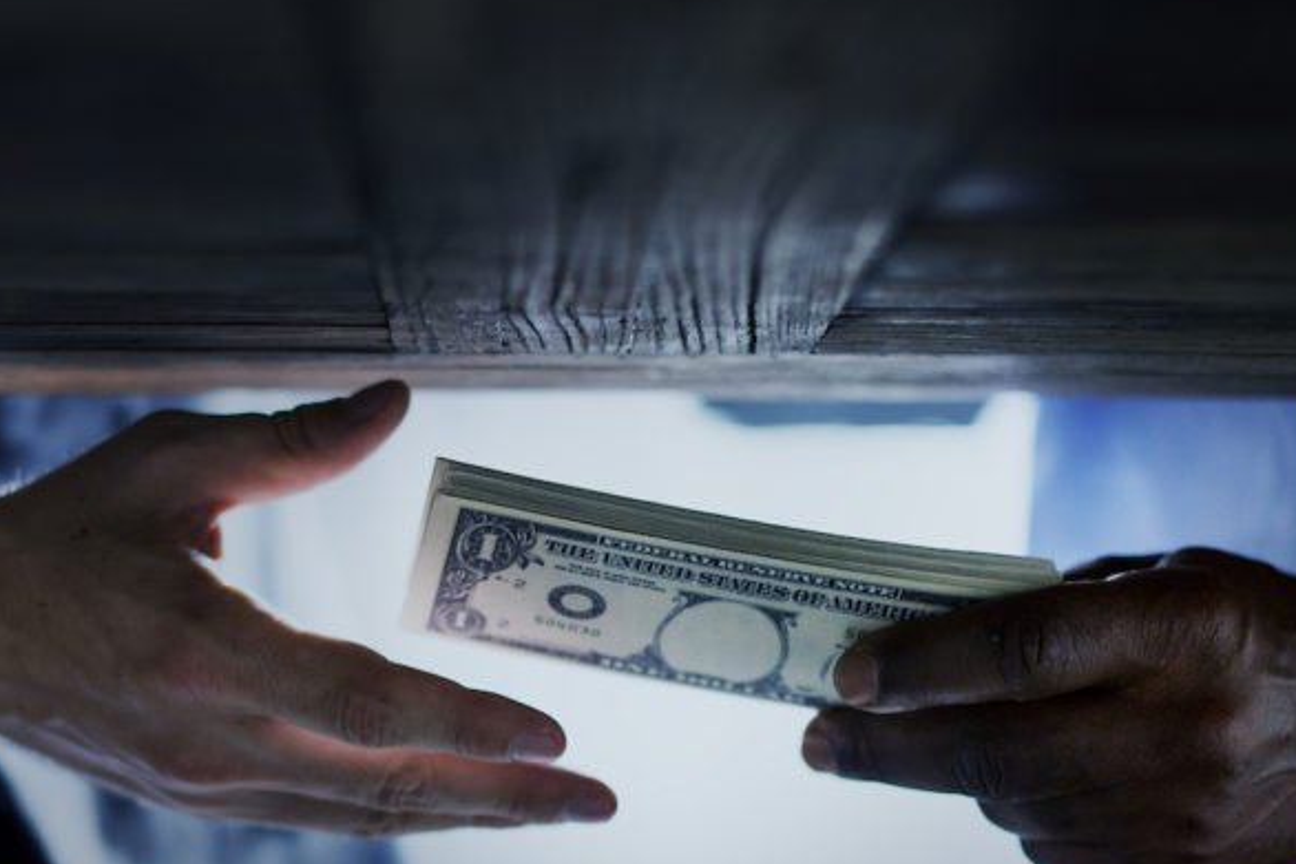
[INFO] farther object (the surface at column 547, row 54 | the folded dollar bill near column 671, row 584): folded dollar bill near column 671, row 584
[INFO] farther object (the surface at column 511, row 36 | the surface at column 80, row 606): surface at column 80, row 606
[INFO] measured distance the folded dollar bill near column 671, row 584 to the surface at column 511, row 36 (m): 0.235
[INFO] est. distance the surface at column 80, row 606 to the surface at column 547, row 54 (m): 0.256
[INFO] the surface at column 914, row 78 z distance from camera (m): 0.399
